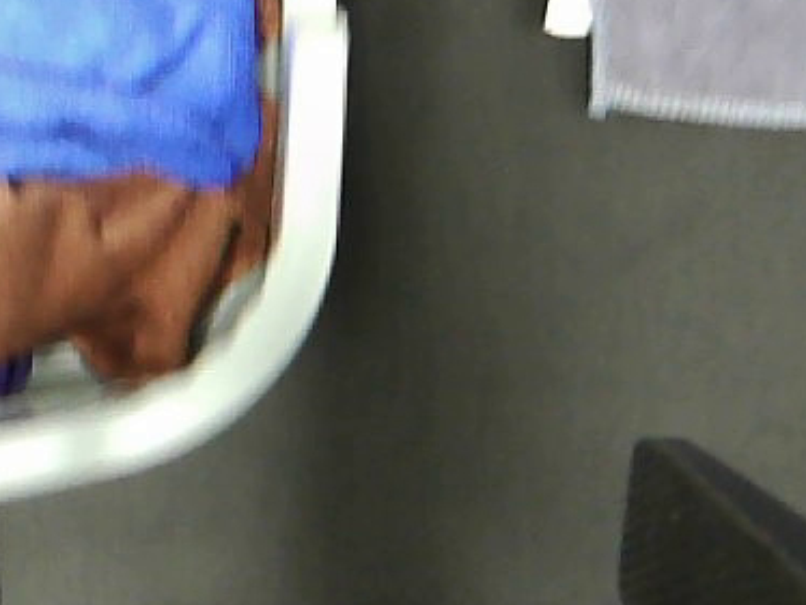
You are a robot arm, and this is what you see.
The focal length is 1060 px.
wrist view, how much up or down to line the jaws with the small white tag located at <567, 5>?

up by 0.7 inches

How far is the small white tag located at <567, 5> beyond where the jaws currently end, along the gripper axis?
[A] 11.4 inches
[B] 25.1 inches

A

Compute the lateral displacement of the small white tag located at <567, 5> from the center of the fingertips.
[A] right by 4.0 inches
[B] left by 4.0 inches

A

